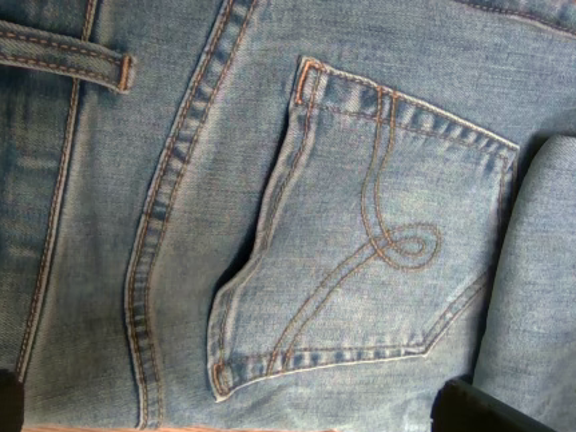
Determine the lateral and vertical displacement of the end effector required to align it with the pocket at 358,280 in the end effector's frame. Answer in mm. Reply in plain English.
The in-plane displacement from the gripper axis to the pocket at 358,280 amounts to 61 millimetres to the right and 35 millimetres down.
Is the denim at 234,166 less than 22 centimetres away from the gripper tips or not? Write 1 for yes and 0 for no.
1
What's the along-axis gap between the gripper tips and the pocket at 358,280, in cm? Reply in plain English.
To be level with the pocket at 358,280, the gripper must still advance 10.7 centimetres.
